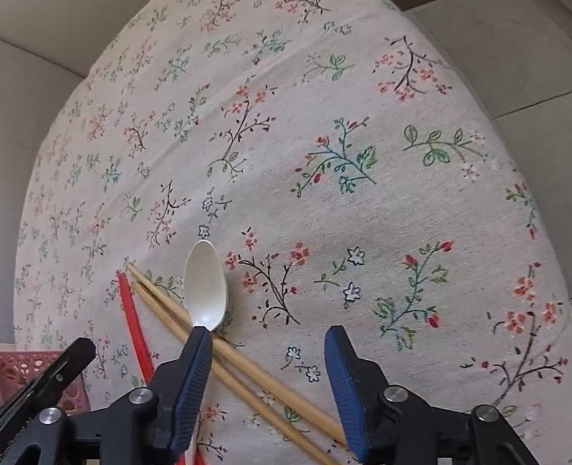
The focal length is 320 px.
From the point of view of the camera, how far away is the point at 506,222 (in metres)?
0.120

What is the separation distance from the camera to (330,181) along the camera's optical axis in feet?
0.544

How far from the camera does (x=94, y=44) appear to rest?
2.317ft

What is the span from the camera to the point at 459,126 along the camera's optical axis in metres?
0.137

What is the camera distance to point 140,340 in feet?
0.702

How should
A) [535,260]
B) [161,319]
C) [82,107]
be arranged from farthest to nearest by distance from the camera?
[82,107]
[161,319]
[535,260]

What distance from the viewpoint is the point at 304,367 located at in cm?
15.4

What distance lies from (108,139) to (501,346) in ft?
1.285

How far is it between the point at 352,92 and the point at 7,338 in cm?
68.2

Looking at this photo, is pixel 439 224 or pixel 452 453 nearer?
pixel 452 453

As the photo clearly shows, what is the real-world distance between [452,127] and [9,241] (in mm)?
762

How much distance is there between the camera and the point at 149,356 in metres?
0.209

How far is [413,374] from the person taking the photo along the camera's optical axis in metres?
0.128

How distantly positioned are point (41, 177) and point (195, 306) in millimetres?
461

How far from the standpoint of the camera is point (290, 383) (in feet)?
0.512

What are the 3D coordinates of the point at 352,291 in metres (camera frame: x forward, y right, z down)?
(0.150, 0.032, 0.028)

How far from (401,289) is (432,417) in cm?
7.9

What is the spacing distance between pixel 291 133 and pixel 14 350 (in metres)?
0.519

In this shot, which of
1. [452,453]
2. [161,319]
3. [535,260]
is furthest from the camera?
[161,319]

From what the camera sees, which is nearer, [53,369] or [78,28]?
[53,369]

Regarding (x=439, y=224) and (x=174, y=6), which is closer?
(x=439, y=224)

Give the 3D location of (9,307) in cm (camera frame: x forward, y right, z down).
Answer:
(44.1, -55.5, 14.0)

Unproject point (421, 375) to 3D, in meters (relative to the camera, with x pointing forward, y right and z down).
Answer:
(0.126, 0.063, 0.065)
